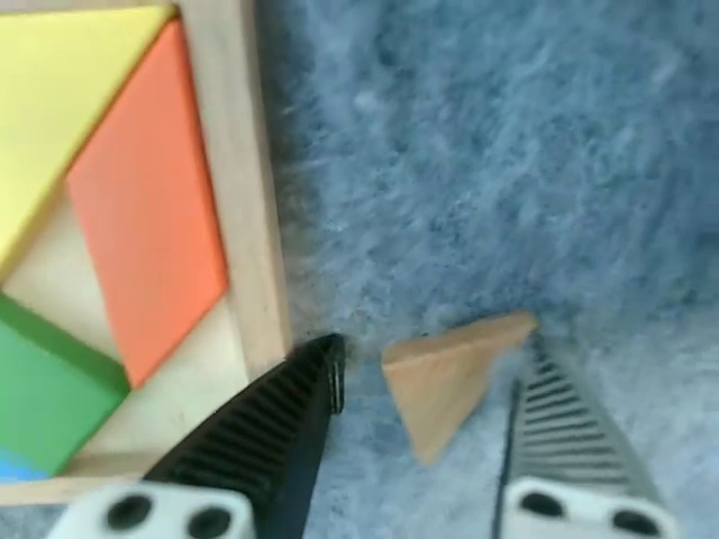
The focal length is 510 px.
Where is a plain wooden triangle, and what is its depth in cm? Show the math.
Pixel: (451, 376)
Endpoints: (413, 339), (484, 393)
Size in pixels = √((484 - 413)² + (393 - 339)²) = 89 px
Physical size ≈ 2.0 cm
Depth = focal length · physical size / size in pixels = 510 · 2.0 / 89 = 11.5 cm
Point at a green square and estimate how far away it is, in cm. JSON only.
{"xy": [46, 389], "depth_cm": 11.2}
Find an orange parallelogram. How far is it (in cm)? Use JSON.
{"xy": [145, 213], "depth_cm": 9.3}
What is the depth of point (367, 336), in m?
0.116
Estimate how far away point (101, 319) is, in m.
0.113
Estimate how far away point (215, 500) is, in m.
0.074
